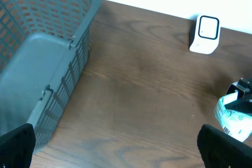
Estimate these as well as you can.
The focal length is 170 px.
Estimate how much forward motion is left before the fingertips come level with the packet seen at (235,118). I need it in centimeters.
23.6 centimeters.

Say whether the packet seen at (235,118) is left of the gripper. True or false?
False.

